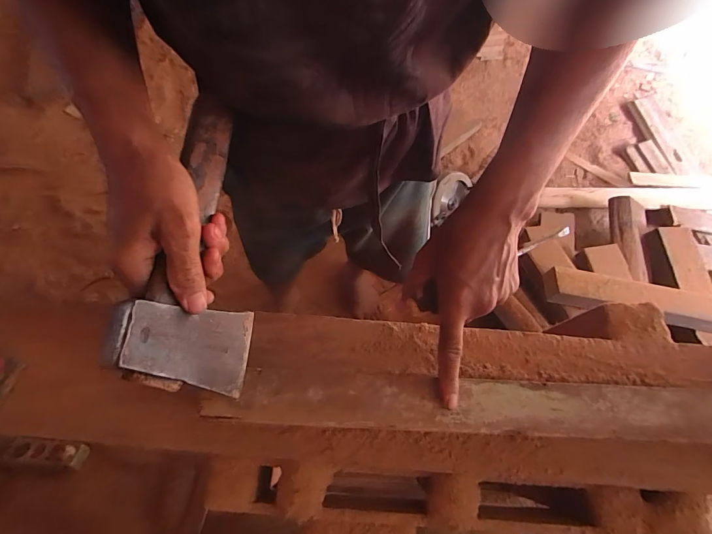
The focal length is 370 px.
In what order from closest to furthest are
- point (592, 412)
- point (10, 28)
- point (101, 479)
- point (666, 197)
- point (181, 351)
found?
1. point (181, 351)
2. point (592, 412)
3. point (101, 479)
4. point (666, 197)
5. point (10, 28)

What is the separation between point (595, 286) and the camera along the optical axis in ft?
3.063

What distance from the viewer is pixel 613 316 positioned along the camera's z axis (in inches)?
18.00

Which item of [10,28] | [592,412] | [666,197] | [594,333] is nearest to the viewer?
[592,412]

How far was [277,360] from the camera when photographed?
0.428m

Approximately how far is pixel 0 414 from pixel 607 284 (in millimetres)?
1170

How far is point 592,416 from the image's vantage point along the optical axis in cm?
32.0

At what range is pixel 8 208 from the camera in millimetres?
1315

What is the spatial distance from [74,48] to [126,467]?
1.061 metres

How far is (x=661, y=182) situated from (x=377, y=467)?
58.08 inches

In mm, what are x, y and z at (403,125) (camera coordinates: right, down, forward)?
(52, -156, 402)

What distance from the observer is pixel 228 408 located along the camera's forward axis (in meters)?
0.318

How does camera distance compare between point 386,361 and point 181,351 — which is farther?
point 386,361

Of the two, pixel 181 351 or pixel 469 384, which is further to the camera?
pixel 469 384

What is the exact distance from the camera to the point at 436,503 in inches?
15.47

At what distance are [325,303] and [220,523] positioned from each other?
63.7cm

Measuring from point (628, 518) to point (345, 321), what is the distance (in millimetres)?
364

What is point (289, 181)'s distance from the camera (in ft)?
1.443

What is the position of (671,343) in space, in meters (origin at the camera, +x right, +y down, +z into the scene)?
(0.370, 0.090, 0.429)

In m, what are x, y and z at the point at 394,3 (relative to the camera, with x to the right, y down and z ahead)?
(0.023, -0.158, 0.218)

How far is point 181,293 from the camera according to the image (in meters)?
0.282

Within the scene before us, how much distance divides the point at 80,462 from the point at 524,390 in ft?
3.653

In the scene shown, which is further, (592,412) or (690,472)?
(690,472)
